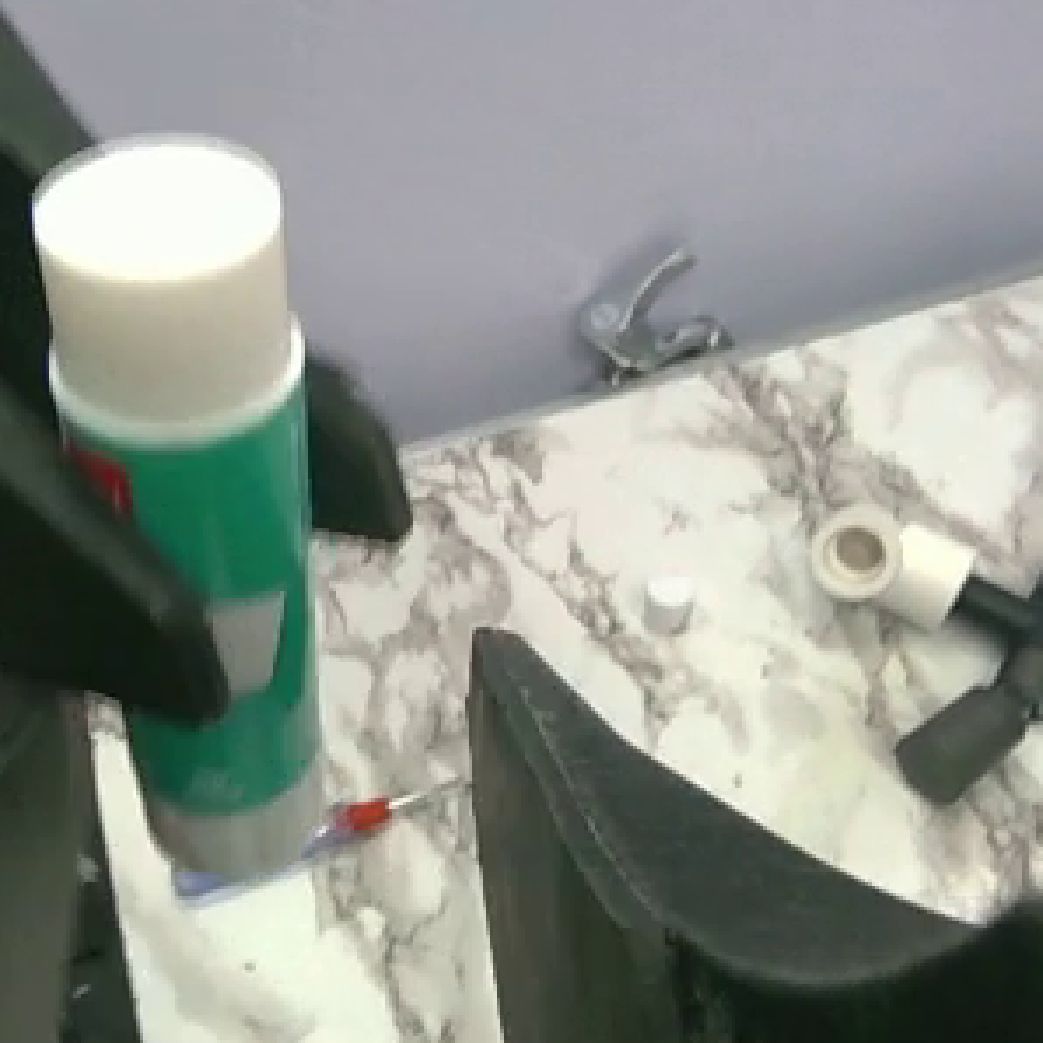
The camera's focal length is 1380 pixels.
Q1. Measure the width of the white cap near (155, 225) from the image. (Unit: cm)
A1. 1.7 cm.

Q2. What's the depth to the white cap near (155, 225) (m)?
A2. 0.095 m.

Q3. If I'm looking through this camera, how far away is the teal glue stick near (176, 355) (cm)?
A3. 9.7 cm.

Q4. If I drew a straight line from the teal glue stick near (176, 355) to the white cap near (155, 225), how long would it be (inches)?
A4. 0.4 in.

